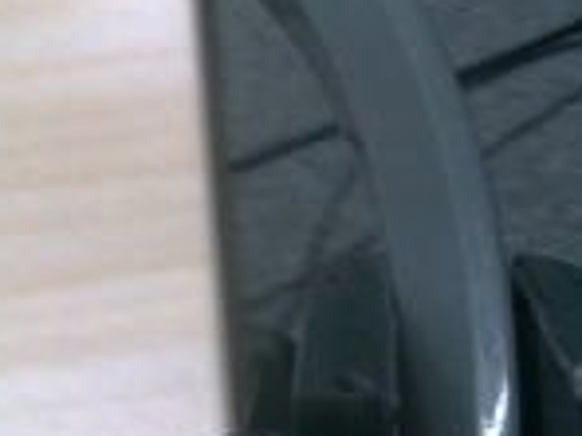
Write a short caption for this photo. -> Curved grey piece beside a pale wooden edge
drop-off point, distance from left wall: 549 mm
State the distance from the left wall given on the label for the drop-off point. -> 549 mm
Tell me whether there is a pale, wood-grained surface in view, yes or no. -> Yes, there is.
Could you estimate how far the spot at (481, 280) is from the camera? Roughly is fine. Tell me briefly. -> Depth: 0.09 m.
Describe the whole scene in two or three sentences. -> A pale, wood-grained surface fills the left side of this blurry close-up, ending in a straight edge. To the right, a curved dark grey piece runs from top to bottom in front of a dark grey textured background. Thin dark lines that look like cables or their shadows cross the background, and dark blocky shapes sit near the bottom.
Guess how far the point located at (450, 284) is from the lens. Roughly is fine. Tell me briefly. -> Somewhere near 0.09 m.
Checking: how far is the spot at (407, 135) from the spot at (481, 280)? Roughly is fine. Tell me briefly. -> About 0.02 m, straight-line.
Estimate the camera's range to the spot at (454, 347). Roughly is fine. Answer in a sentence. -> It's roughly 0.09 m from the lens.
